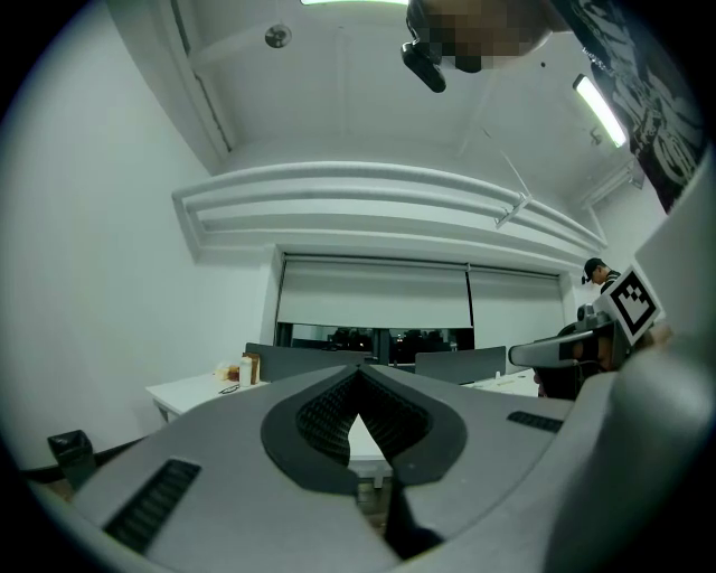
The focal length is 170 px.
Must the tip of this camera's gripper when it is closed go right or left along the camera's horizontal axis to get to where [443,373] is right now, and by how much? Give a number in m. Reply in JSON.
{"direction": "right", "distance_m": 0.577}

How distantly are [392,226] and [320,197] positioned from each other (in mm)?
614

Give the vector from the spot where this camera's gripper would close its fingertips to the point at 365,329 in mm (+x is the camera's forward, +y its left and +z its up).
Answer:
(1323, -62, -331)

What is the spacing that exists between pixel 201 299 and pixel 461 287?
2.376m

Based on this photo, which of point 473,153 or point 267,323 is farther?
point 473,153

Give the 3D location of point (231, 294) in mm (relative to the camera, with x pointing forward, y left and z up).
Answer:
(1191, 1028, -78)

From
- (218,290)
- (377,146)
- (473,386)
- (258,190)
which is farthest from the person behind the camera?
(377,146)

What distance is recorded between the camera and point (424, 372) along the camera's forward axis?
3.275 feet

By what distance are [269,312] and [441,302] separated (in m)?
1.462

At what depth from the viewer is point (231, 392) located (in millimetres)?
687

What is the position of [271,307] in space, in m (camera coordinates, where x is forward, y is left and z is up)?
(1.279, 0.697, -0.178)

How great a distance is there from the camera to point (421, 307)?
4.610 ft

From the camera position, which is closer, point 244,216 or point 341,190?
point 341,190

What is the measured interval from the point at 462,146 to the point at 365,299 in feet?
7.123

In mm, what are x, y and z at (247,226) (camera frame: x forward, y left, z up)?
(1330, 990, 533)

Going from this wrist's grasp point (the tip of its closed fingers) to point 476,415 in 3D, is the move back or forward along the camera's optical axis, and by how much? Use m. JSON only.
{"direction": "back", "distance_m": 0.063}

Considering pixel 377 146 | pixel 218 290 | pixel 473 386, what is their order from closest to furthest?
1. pixel 473 386
2. pixel 218 290
3. pixel 377 146

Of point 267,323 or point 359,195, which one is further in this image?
point 267,323

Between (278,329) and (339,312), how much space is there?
1.847 feet

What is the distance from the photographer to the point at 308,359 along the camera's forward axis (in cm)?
99.8

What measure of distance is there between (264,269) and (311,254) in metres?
0.423

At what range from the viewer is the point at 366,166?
0.848 meters

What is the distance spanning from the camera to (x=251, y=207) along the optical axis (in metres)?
1.242

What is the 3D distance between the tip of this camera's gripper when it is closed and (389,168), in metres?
1.053

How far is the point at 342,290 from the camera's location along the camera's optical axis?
1426 millimetres

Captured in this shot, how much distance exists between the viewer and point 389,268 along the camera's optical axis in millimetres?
1490

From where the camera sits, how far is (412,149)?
1581mm
